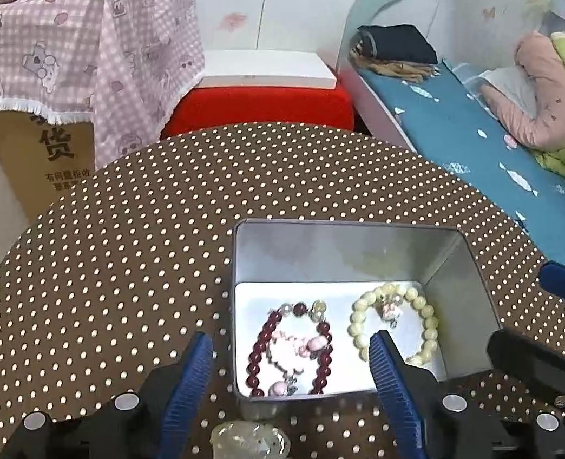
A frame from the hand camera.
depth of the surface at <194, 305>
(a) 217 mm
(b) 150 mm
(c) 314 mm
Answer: a
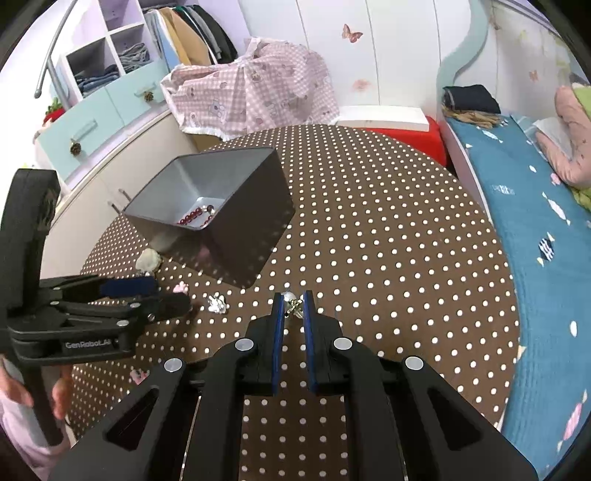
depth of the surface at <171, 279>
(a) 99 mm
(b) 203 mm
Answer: b
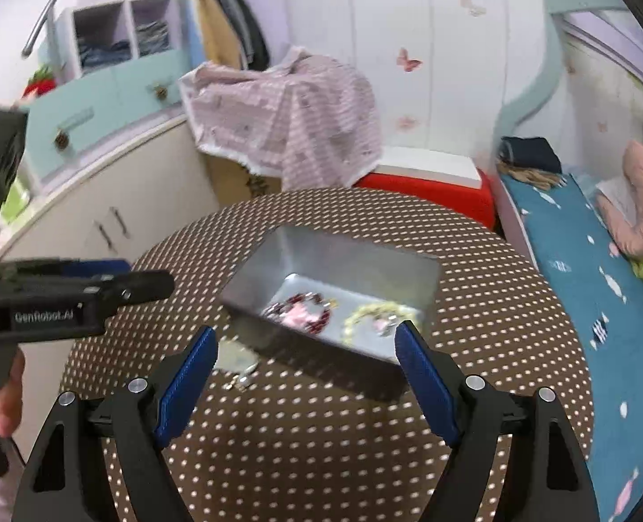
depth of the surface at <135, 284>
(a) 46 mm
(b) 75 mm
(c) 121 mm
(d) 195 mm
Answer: c
